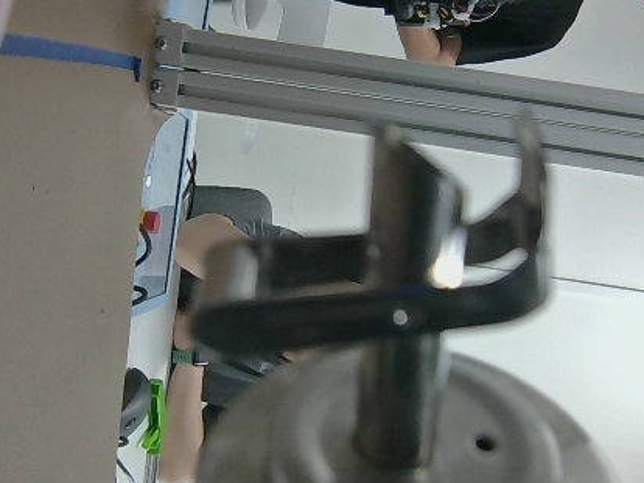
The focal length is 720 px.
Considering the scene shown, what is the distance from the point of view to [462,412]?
0.17m

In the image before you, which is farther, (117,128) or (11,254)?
(117,128)

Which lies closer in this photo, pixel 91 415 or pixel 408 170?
pixel 408 170

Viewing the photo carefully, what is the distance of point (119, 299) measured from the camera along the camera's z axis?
583mm

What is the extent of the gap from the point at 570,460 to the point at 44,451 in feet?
1.28

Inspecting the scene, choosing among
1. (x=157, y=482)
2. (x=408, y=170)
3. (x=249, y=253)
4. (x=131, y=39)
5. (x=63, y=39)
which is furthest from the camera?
(x=157, y=482)

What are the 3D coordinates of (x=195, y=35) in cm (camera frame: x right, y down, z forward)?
(-9.7, -15.8, 54.7)

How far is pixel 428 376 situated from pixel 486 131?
0.43 meters

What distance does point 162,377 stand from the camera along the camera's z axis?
128.8 centimetres

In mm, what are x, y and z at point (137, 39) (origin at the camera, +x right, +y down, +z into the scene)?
(-134, -146, 518)

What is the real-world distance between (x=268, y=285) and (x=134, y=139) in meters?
0.42

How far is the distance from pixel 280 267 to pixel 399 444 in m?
0.05

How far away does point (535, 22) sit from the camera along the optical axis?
60.93 inches

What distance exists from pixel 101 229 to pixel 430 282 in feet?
1.36

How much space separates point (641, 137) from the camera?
55.2 cm

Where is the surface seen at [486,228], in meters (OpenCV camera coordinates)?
(0.037, -0.003, 0.163)

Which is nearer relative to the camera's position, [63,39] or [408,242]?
[408,242]

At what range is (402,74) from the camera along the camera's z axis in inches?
21.44

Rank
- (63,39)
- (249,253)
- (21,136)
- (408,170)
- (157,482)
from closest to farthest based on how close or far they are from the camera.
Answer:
(408,170) < (249,253) < (21,136) < (63,39) < (157,482)

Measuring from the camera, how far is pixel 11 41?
1.099 ft

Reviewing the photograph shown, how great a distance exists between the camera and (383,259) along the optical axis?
143 mm

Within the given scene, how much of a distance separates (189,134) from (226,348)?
0.98 m

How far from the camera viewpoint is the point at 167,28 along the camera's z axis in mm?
547
